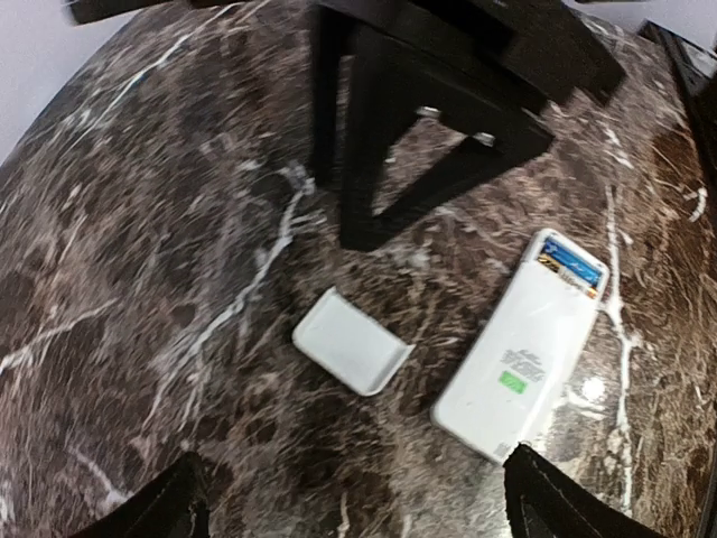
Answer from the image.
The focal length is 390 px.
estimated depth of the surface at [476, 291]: 8.5 in
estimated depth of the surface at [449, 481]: 6.9 in
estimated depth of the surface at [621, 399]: 7.2 in
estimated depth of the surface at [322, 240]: 9.2 in
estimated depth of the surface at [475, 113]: 3.6 in
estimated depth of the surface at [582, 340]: 7.2 in
